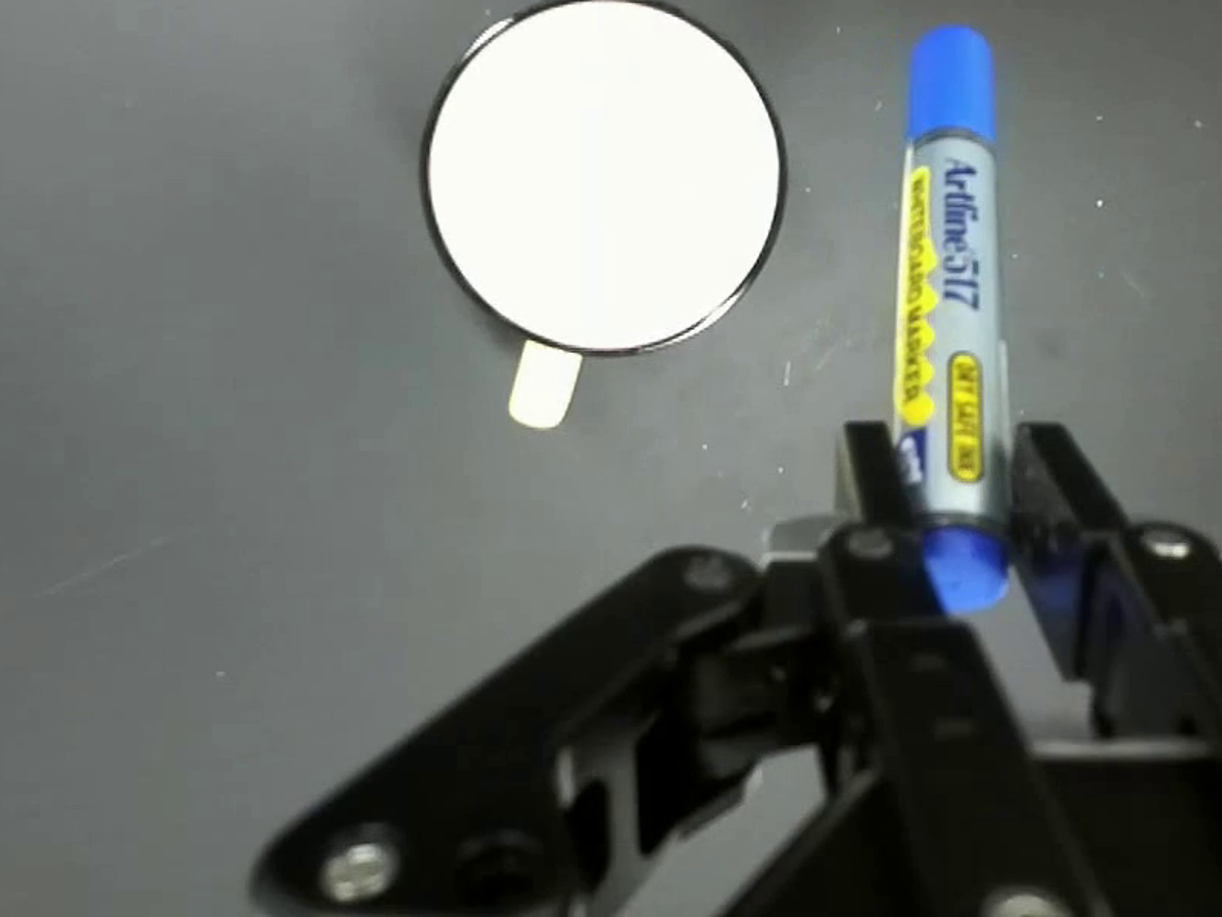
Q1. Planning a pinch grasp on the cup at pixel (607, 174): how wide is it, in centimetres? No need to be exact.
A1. 9 cm.

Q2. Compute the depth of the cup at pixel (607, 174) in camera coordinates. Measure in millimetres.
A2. 292 mm.

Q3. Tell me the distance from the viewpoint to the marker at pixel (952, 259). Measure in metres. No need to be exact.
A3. 0.20 m.

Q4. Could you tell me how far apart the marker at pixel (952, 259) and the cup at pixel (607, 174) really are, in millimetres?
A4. 122 mm.

